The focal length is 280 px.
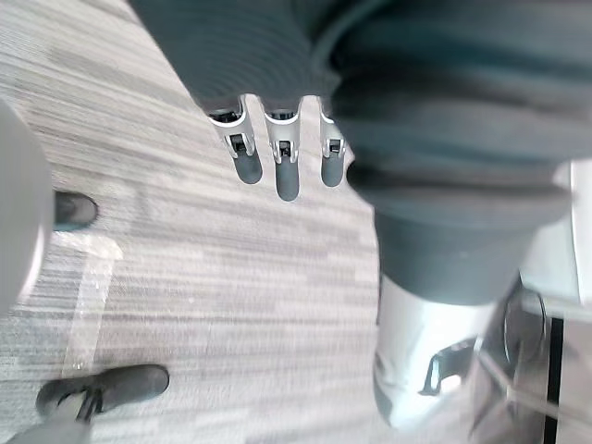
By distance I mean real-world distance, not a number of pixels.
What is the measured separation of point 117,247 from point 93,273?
0.05 m

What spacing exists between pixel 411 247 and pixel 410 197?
0.01 m

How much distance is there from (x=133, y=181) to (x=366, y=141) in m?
0.53

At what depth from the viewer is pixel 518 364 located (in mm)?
1164

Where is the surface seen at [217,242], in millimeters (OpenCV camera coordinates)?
(-168, 26, 544)

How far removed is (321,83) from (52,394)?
587 mm

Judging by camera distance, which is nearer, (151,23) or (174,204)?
(151,23)

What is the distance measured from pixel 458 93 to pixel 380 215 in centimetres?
3.2

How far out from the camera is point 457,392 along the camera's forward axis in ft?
3.05

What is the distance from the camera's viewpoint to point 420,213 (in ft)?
0.20

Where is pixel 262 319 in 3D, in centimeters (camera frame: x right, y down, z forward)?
(-8.7, 18.9, 58.3)

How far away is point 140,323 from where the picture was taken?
1.578 ft

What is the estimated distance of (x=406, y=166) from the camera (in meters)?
0.06

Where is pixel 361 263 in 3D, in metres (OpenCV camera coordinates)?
(0.149, 0.087, 0.719)

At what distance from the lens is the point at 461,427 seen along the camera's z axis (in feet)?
3.08

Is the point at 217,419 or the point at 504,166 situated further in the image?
the point at 217,419

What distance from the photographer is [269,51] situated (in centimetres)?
6.3

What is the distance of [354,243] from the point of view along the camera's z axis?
2.330ft

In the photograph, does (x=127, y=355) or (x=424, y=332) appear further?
(x=127, y=355)

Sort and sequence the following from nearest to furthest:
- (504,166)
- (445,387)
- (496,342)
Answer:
(504,166) < (445,387) < (496,342)

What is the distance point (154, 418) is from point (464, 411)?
0.98 m

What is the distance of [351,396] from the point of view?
0.69 m

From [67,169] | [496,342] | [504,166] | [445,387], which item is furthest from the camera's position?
[496,342]
